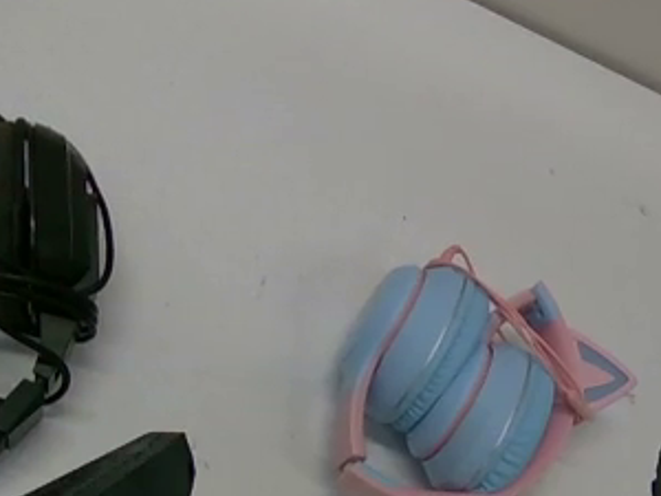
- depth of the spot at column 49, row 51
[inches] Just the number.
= 20.4
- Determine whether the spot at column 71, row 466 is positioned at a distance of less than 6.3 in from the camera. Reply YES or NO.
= NO
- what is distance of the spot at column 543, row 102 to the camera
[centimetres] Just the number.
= 66.2
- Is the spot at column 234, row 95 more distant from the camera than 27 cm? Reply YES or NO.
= YES
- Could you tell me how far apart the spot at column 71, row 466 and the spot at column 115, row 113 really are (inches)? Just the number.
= 8.1
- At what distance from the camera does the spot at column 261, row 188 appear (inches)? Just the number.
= 20.4
